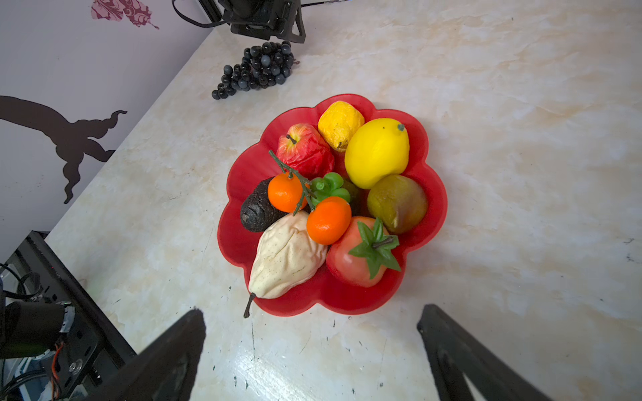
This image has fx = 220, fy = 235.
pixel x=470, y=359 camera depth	0.07 metres
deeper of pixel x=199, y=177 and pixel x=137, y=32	pixel x=137, y=32
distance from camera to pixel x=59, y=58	0.48 metres
